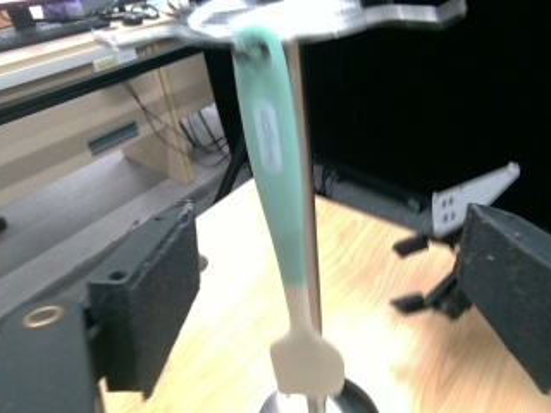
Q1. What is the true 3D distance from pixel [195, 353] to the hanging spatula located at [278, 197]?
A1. ~39.9cm

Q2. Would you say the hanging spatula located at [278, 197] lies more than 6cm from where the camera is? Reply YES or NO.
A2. YES

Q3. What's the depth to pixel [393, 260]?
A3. ~55.4cm

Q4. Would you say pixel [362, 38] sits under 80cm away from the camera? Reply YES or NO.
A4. NO

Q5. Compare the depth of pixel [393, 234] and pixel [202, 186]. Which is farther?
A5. pixel [202, 186]

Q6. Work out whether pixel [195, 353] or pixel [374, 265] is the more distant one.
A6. pixel [374, 265]

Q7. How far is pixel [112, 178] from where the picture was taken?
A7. ~204.7cm

